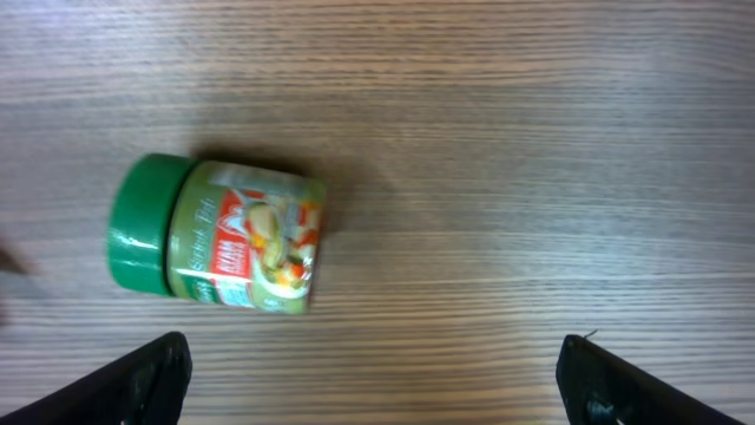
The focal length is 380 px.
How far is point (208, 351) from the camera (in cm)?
26.8
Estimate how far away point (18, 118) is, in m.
0.193
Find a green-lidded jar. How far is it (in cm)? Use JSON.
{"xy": [214, 231], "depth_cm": 16.0}
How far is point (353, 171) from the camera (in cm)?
20.9
